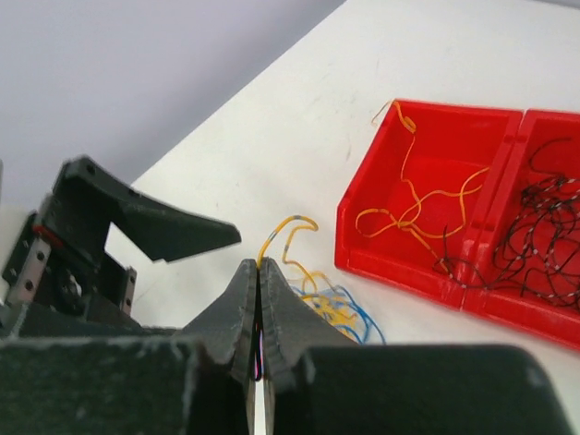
Prompt: depth from camera for the spot at pixel x=279, y=192
[cm]
Response: 51.9 cm

Prompt: From the camera, how far is the spot at pixel x=323, y=147, in cm?
Response: 53.2 cm

Prompt: What's the extra depth of the spot at pixel x=309, y=132 beyond the spot at pixel x=349, y=253, in cm?
Response: 16.4 cm

Prompt: Camera-to-spot at pixel x=381, y=85 range, in cm?
Response: 55.2 cm

Prompt: What depth does the camera see the spot at pixel x=332, y=130 at, in cm?
Response: 54.3 cm

